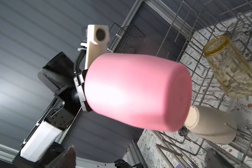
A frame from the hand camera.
Relative to the jaws, the side-to-side position of the amber cup near column 229, row 68 is 200 mm to the right.
Relative to the jaws, the side-to-side position of the pink cup near column 135, row 93 is 6 mm to the left.
Looking down the gripper's axis, the fingertips are behind the amber cup near column 229, row 68 by 229 mm.
By my estimate, the pink cup near column 135, row 93 is 120 mm from the camera.
